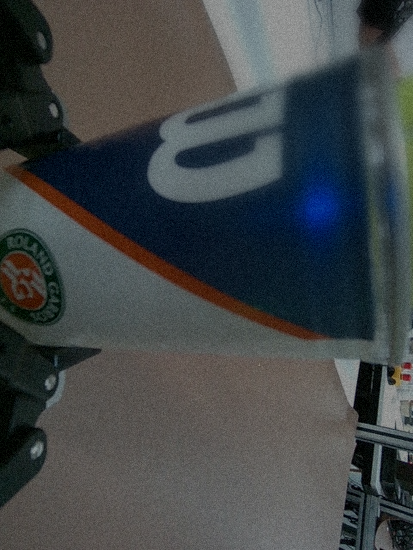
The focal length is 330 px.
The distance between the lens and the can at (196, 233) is 7.1 cm.
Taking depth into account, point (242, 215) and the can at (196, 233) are 1.1 cm apart.
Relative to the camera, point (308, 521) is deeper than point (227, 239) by 59.0 cm.
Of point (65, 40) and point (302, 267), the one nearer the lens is point (302, 267).
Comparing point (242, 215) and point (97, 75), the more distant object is point (97, 75).
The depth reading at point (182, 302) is 7.7 cm.
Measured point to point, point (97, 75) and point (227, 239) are 26.5 cm apart.
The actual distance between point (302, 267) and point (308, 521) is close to 79.3 cm.
